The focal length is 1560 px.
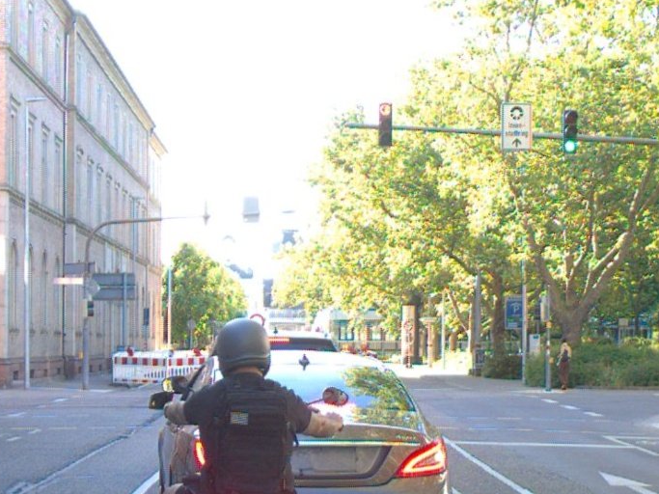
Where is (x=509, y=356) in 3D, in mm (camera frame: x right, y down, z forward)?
(8292, 4822, 71489)

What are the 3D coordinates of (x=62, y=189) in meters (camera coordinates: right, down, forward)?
(-10.26, -2.07, 60.01)

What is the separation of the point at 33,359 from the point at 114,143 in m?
23.8

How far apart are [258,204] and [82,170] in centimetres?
1383

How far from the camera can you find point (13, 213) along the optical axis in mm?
49388

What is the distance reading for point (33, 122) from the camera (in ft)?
176

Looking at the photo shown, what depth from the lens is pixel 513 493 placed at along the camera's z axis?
15.9m

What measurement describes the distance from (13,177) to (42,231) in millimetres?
4994

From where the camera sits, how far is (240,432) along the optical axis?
6.99m

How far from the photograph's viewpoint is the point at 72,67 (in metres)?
61.1

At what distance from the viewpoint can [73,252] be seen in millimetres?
60600

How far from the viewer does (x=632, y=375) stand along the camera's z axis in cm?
5300

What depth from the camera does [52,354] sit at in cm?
5725

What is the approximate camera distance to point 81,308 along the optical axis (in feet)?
207

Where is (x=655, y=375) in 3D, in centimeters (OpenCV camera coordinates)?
(1105, 417, 5265)
